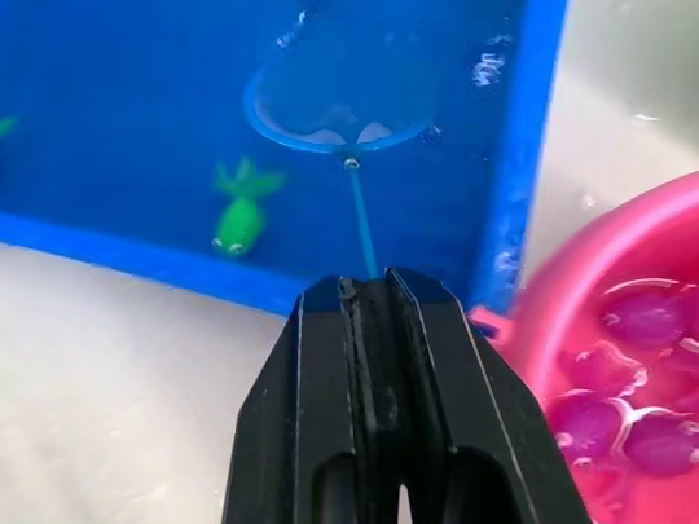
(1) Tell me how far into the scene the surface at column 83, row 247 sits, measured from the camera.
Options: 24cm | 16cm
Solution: 16cm
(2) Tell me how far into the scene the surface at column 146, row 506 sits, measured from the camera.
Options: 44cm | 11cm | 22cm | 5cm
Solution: 22cm
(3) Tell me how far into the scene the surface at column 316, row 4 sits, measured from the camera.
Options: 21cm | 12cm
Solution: 21cm
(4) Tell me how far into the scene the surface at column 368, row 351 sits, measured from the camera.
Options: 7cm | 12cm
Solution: 7cm
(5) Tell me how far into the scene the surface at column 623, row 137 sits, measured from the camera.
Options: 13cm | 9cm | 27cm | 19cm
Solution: 19cm
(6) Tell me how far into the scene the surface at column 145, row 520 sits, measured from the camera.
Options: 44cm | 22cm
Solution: 22cm
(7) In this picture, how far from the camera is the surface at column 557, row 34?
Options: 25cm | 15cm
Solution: 15cm
